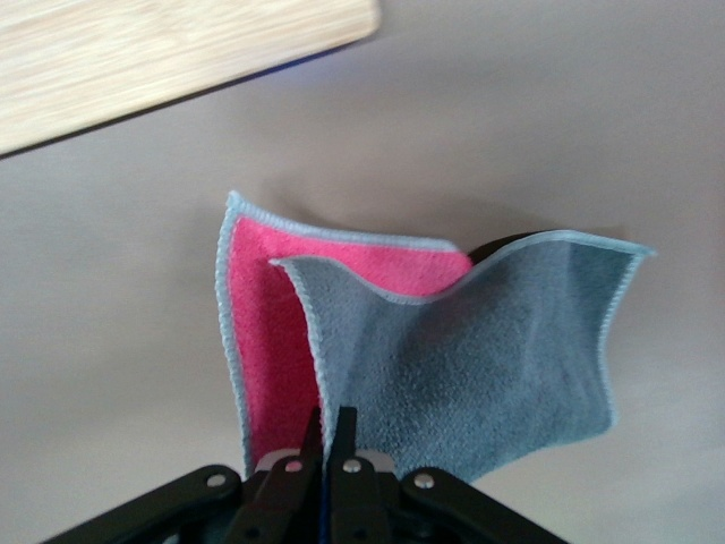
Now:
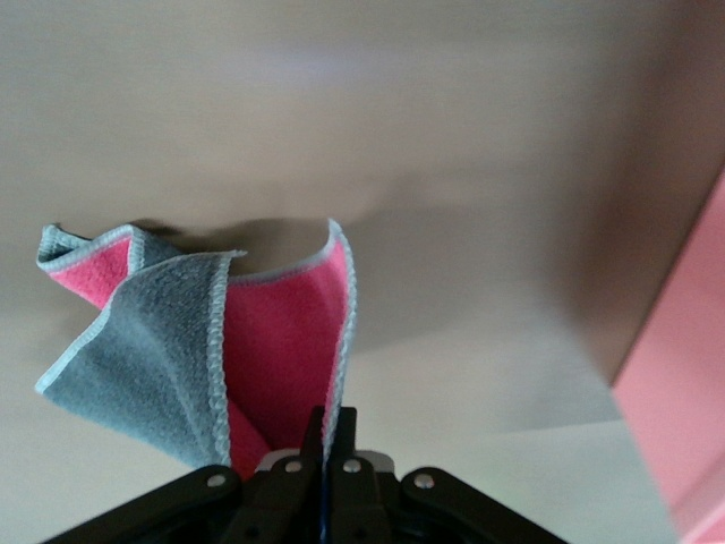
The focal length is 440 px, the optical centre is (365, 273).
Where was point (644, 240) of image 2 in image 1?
out of view
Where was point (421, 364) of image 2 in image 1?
[644, 379]
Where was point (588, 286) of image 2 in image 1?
out of view
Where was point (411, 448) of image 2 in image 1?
[633, 481]
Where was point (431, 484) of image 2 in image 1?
on the gripper
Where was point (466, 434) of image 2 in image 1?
[687, 454]
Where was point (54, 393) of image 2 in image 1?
hidden
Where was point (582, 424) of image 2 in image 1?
out of view
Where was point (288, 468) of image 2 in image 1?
on the gripper
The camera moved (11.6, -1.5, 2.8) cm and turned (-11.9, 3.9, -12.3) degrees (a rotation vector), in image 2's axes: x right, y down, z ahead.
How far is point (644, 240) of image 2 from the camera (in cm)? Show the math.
In image 1: out of view, so can't triangulate
Estimated depth: about 23.4 cm
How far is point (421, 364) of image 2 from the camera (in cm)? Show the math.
In image 1: (644, 379)
Lens distortion: small
With the camera's turn undone = (644, 379) rotated by (11.9, -3.9, 12.3) degrees = (577, 333)
Shift in x = 577 - 421 = 156 px
Pixels from centre = 577 - 365 = 212 px
Depth = (focal length * move right - pixels from centre * move ahead) / shift = (440 * 11.6 - 212 * 2.8) / 156 = (5104 - 593.6) / 156 = 4510.4 / 156 = 28.9 cm
